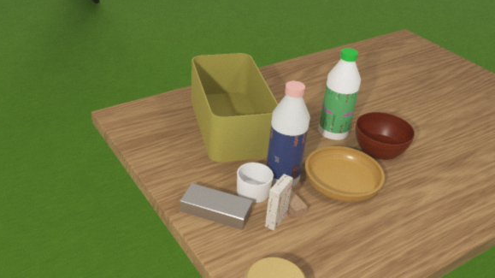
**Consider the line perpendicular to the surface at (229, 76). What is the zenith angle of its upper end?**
about 90 degrees

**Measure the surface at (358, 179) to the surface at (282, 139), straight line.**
about 178 mm

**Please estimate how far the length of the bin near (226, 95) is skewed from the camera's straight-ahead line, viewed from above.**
about 18 degrees

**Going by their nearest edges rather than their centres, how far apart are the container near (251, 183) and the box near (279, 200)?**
about 29 mm

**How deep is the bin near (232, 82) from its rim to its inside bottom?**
about 95 mm

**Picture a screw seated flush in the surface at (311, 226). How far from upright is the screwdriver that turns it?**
about 0 degrees

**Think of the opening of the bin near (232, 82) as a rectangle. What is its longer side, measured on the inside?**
about 228 mm

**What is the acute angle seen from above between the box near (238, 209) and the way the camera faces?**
about 75 degrees

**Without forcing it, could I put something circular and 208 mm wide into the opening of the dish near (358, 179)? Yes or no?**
no

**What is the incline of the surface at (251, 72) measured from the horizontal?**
about 90 degrees

